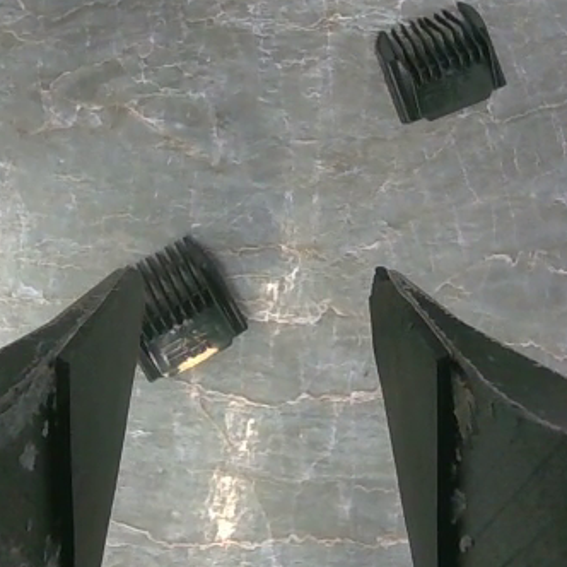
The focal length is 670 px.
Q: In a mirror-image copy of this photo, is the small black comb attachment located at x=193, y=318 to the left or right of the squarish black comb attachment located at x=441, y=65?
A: Right.
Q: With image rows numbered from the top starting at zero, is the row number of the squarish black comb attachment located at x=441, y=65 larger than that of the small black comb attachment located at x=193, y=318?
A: No.
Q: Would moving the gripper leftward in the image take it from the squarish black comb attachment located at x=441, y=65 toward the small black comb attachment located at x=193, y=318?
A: Yes.
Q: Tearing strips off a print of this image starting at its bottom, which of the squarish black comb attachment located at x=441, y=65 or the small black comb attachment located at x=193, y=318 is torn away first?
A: The small black comb attachment.
